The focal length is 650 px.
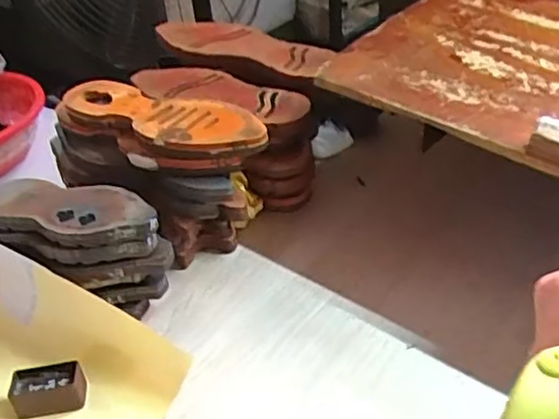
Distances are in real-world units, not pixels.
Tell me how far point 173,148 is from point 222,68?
8.92 inches

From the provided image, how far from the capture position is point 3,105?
182.1 centimetres

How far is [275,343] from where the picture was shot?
71.2 cm

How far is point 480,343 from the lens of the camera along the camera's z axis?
0.682m

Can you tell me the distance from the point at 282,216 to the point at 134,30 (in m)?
0.649

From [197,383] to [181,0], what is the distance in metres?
1.306

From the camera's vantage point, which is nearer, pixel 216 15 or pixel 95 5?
pixel 95 5

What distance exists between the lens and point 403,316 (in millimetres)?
727

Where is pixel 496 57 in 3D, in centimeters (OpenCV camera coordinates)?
(24.9, -17.5, 74.5)

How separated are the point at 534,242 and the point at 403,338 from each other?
0.222m

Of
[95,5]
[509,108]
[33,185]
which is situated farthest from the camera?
[95,5]

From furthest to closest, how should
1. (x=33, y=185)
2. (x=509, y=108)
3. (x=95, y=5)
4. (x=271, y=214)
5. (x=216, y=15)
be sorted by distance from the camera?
(x=216, y=15)
(x=95, y=5)
(x=271, y=214)
(x=33, y=185)
(x=509, y=108)

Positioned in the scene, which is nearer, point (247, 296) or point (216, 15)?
point (247, 296)

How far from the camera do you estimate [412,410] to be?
642 mm

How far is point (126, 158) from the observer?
800 mm

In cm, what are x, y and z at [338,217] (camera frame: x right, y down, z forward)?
(7.9, 1.1, 86.9)

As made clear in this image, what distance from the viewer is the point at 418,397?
2.125 feet

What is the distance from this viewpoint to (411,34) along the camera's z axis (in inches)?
31.43

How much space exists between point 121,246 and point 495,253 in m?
0.444

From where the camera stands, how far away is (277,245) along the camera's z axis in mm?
834

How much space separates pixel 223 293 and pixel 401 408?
0.808 feet

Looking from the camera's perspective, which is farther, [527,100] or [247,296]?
[247,296]

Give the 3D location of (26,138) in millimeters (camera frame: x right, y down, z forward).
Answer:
(-600, -169, 1550)
